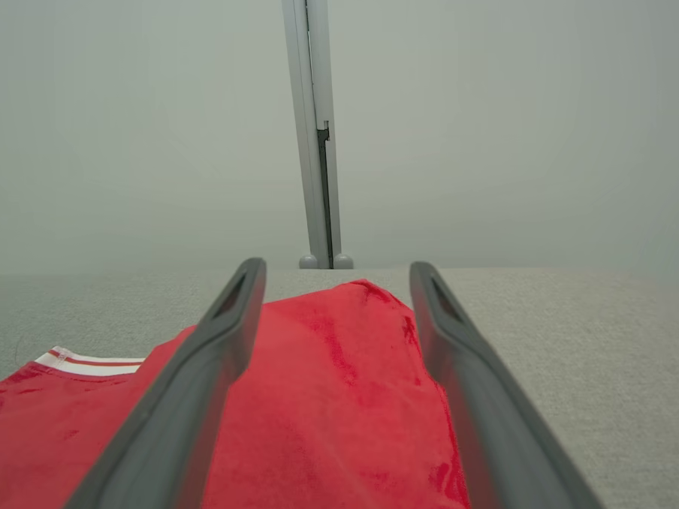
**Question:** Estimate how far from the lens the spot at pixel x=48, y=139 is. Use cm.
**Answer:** 68.7 cm.

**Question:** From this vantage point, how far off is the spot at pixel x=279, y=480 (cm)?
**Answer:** 16.7 cm.

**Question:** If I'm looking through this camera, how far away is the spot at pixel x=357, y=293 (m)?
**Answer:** 0.306 m.

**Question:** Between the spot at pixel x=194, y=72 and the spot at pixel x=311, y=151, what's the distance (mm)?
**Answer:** 232 mm.

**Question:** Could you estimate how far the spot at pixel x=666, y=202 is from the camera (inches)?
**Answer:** 23.5 in.

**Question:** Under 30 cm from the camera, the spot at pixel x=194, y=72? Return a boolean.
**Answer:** False

